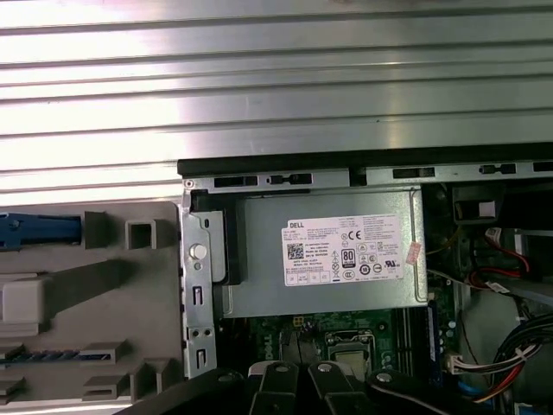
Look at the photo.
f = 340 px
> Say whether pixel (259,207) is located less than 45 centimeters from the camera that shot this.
Yes.
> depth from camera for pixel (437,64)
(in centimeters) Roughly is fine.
39 centimeters, roughly.
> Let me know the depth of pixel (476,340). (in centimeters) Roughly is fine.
The depth is 37 centimeters.
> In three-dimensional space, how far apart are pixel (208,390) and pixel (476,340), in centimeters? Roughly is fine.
Estimated: 37 centimeters.
